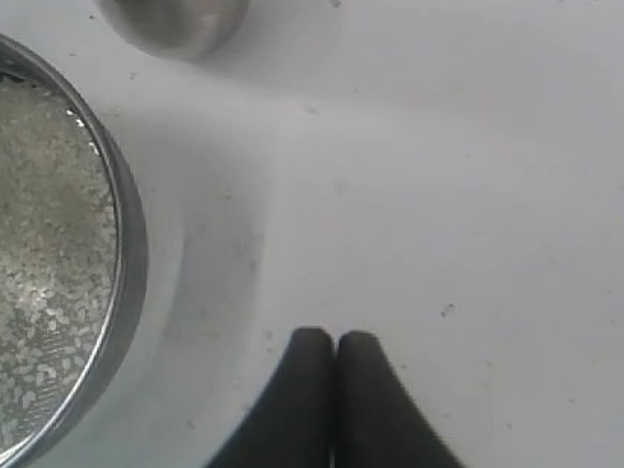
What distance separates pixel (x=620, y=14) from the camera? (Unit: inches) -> 16.0 inches
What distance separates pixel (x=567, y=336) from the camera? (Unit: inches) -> 14.2 inches
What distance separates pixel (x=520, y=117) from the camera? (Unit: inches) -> 15.5 inches
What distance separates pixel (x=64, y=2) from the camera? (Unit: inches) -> 17.3 inches
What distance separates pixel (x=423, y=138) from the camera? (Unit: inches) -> 15.6 inches
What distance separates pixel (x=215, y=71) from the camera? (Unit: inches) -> 16.5 inches
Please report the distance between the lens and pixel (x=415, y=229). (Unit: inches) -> 15.1 inches
